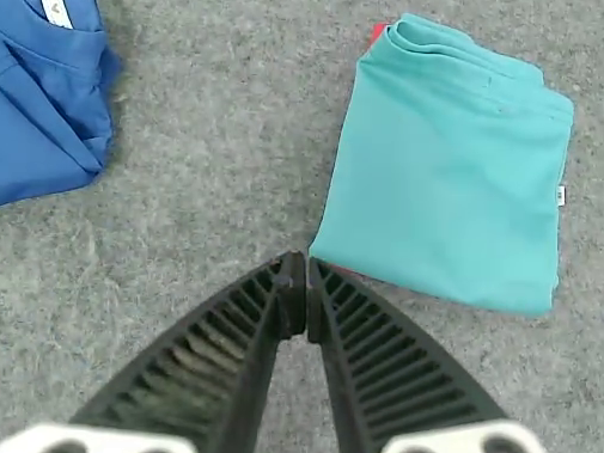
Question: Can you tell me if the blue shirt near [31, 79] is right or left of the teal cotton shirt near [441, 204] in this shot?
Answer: left

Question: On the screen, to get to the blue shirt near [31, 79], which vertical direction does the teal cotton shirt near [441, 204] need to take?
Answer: up

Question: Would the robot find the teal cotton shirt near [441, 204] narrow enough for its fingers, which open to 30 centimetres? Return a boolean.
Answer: true

